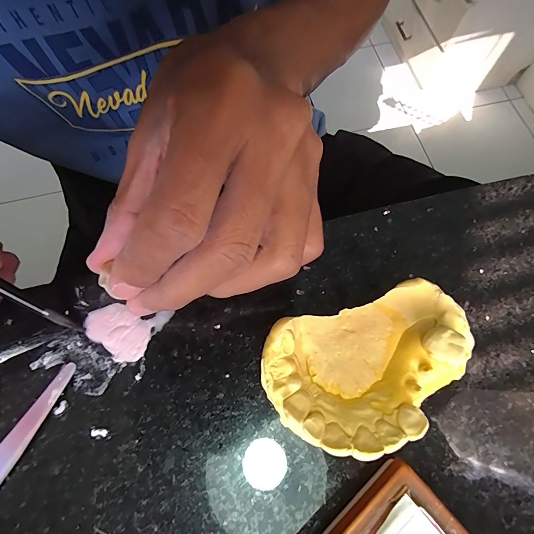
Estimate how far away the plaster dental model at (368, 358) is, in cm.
11.0
